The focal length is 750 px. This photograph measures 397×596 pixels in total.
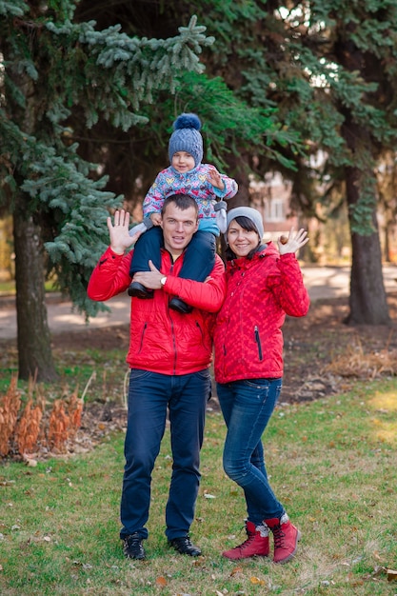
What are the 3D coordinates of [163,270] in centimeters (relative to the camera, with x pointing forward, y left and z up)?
(411, 19, 15)

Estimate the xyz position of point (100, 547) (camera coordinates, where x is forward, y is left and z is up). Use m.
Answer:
(4.30, 0.56, -1.44)

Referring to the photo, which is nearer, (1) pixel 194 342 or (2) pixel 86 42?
(1) pixel 194 342

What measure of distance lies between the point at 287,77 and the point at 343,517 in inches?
286

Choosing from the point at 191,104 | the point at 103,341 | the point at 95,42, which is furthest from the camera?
the point at 103,341

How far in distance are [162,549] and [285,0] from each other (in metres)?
9.46

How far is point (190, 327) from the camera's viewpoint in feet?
13.3

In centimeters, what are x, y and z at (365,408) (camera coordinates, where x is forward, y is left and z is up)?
(778, -174, -116)

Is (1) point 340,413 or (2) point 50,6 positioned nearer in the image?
(2) point 50,6

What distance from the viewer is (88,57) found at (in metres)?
6.26

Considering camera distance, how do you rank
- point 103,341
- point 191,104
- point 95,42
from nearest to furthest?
1. point 95,42
2. point 191,104
3. point 103,341

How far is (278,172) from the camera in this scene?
1445cm

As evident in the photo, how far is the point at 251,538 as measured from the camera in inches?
162

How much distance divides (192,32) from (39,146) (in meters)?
1.81

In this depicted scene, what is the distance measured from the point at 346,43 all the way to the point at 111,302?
925 centimetres

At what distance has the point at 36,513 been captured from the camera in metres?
4.90

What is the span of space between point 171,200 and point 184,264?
356 mm

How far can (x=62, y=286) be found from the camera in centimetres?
719

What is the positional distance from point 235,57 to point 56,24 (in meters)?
4.56

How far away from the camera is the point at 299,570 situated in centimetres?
393

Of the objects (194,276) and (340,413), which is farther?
(340,413)

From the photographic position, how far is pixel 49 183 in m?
6.39

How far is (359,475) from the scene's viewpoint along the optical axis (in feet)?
18.3
